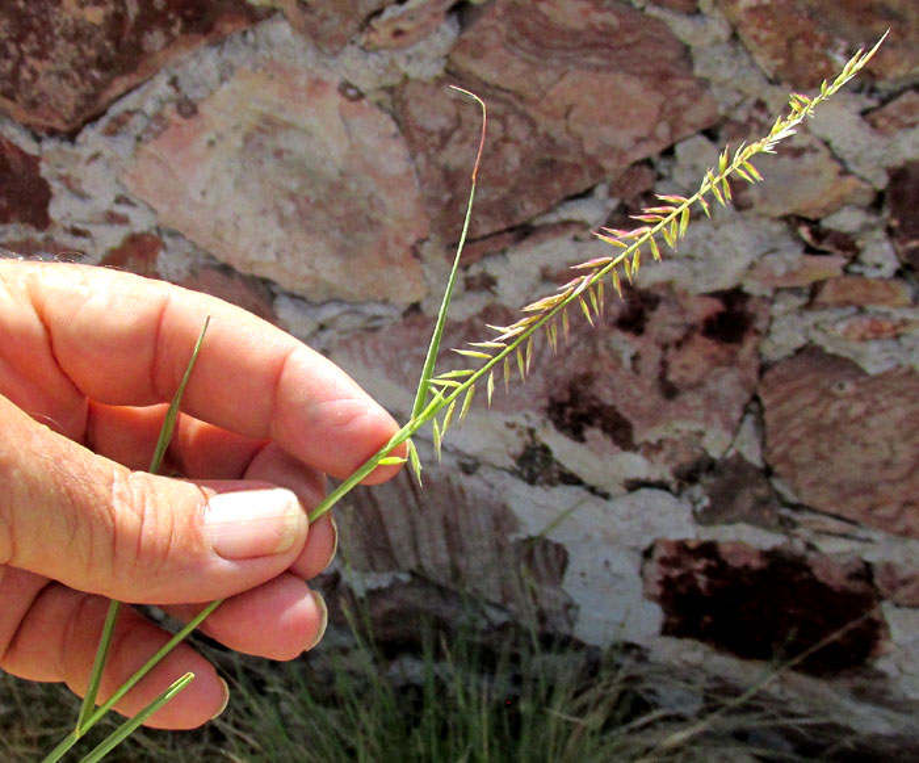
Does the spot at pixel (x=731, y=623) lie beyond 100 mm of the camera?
yep
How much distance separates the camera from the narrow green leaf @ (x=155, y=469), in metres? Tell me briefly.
The estimated depth of the narrow green leaf @ (x=155, y=469) from the camera is 0.201 m.
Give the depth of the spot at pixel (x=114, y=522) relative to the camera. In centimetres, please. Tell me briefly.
The spot at pixel (x=114, y=522) appears at a camera distance of 19.1 cm.
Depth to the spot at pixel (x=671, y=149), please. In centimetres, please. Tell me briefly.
The distance between the lens and the spot at pixel (x=671, y=149) is 24.1 cm.
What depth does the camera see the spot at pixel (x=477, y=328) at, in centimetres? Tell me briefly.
Along the camera's viewing axis, the spot at pixel (x=477, y=328) is 27.0 cm out.
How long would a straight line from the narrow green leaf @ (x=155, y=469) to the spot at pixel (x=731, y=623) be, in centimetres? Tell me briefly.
From the narrow green leaf @ (x=155, y=469) to the spot at pixel (x=731, y=623) it is 13.8 cm.
